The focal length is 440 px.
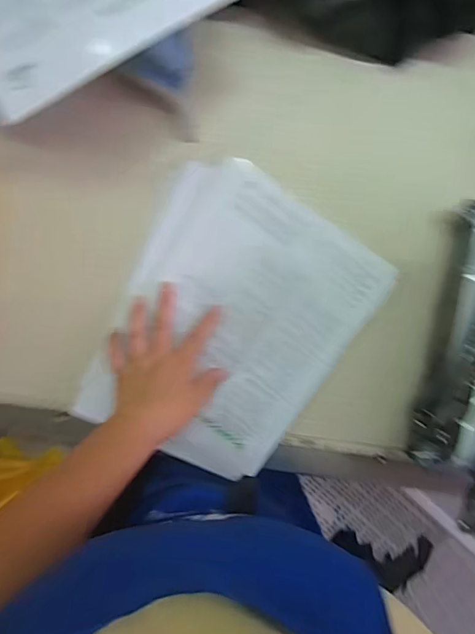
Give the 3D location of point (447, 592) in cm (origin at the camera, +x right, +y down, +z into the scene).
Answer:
(65.8, 86.4, 137.6)

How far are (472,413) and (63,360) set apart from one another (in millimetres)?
430

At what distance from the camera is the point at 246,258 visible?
478 mm

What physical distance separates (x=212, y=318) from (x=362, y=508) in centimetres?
125.6

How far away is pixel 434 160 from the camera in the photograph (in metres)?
0.524

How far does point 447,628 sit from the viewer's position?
1.336m

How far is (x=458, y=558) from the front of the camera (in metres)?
1.370

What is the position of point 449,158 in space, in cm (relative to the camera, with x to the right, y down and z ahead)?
(24.8, -18.5, 51.4)

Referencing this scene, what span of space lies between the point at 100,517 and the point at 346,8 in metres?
0.541

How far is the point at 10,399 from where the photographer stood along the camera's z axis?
0.497 meters

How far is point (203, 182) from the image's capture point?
462mm

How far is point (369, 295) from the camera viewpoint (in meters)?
0.470

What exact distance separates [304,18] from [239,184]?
173 mm

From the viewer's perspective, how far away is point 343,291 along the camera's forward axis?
0.473 metres

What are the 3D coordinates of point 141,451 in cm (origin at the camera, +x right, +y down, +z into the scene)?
(-9.4, 13.2, 43.1)

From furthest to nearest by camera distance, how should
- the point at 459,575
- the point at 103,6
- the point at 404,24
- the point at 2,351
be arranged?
the point at 459,575 > the point at 2,351 > the point at 404,24 > the point at 103,6

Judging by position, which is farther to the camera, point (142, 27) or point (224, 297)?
point (224, 297)

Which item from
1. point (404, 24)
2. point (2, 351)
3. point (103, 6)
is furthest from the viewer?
point (2, 351)

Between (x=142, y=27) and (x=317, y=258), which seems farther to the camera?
(x=317, y=258)

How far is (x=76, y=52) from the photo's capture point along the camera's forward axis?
359 millimetres

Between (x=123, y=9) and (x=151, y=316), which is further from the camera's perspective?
(x=151, y=316)

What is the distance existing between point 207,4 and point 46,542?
18.27 inches

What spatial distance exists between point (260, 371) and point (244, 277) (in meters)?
0.106
